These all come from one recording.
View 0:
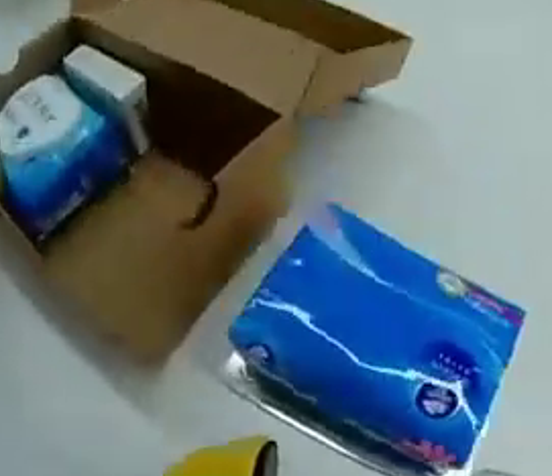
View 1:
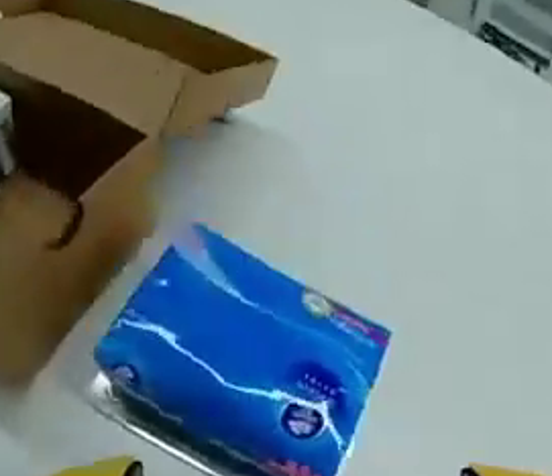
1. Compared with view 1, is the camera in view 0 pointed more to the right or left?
left
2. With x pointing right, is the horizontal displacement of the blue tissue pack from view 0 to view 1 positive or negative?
negative
